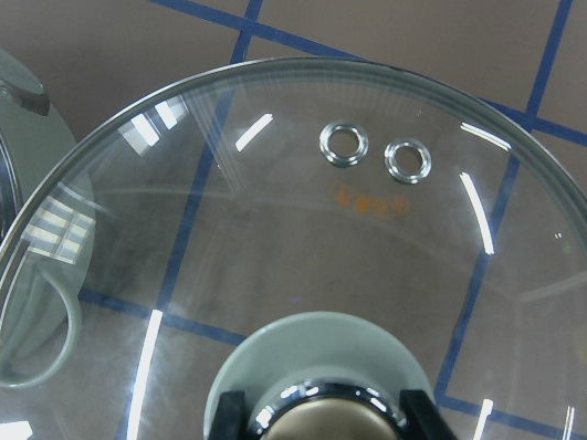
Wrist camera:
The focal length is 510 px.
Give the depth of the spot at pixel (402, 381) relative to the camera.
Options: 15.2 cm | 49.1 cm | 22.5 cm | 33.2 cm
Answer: 15.2 cm
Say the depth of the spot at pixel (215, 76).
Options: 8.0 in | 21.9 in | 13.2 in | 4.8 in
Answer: 8.0 in
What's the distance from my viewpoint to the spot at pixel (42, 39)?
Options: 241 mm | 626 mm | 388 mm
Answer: 388 mm
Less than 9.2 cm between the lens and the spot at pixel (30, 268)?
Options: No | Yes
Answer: No
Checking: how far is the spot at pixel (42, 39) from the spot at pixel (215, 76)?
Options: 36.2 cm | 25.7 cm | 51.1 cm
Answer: 25.7 cm
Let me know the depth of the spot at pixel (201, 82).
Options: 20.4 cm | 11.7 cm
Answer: 20.4 cm
